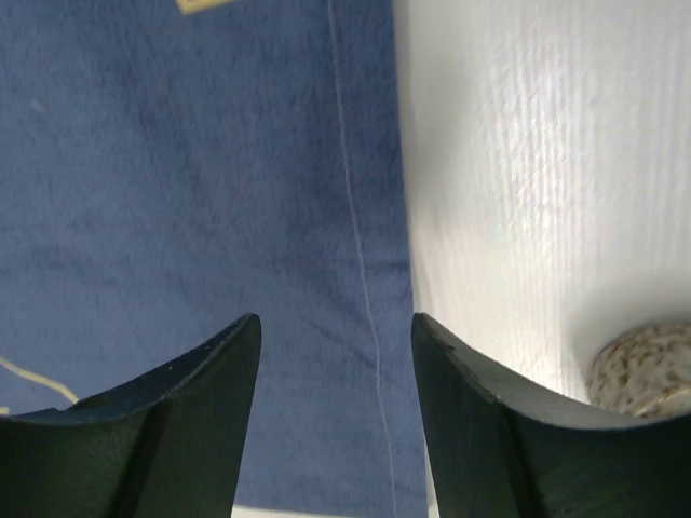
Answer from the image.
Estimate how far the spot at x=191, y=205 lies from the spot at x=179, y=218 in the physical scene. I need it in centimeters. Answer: approximately 1.0 centimeters
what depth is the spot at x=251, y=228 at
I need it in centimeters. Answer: approximately 17.9 centimeters
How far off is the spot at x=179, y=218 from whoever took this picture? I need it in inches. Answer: approximately 7.2 inches
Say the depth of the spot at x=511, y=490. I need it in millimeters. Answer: approximately 63 millimeters
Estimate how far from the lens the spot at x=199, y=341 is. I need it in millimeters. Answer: approximately 224 millimeters
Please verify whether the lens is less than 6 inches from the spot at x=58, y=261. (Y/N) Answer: N
